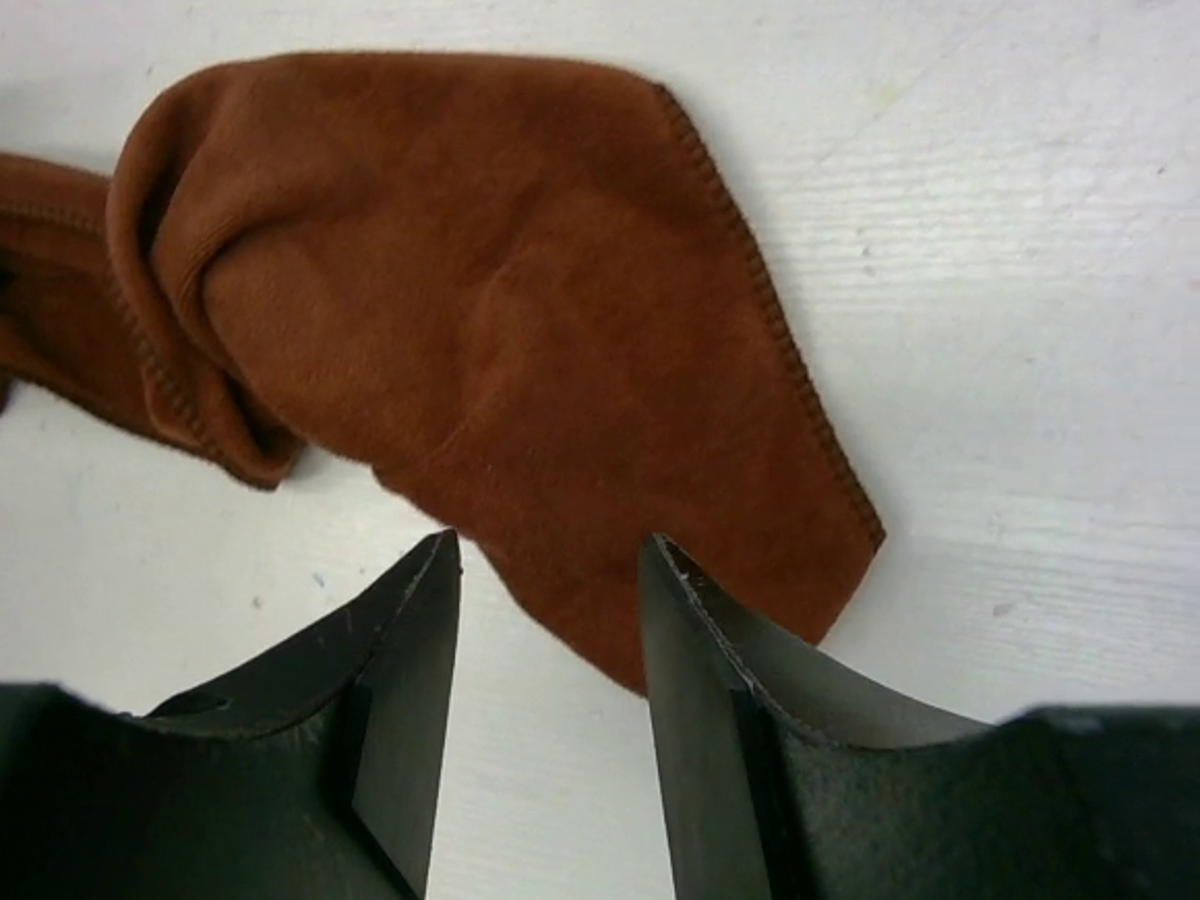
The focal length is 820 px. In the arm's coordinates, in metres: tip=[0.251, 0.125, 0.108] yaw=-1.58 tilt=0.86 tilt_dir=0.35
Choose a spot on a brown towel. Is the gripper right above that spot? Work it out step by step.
Brown towel: pixel (476, 276)
Spot straight below the gripper: (664, 493)
Error right in the picture ≈ -0.058 m
Error up in the picture ≈ 0.063 m
Picture right, in the arm's axes = (cos(yaw), sin(yaw)) = (cos(-1.58), sin(-1.58)) = (-0.009, -1.000)
Picture up, in the arm's axes = (-sin(yaw), cos(yaw)) = (1.000, -0.009)
Move = error right · picture right + error up · picture up = -0.058 · (-0.009, -1.000) + 0.063 · (1.000, -0.009) = (0.064, 0.057) m
Goal = tip + move = (0.251, 0.125) + (0.064, 0.057) = (0.315, 0.182) m
Distance to move = √(0.064² + 0.057²) = 0.086 m
Lined up (within 0.02 m)? 0.086 ≥ 0.02, so no
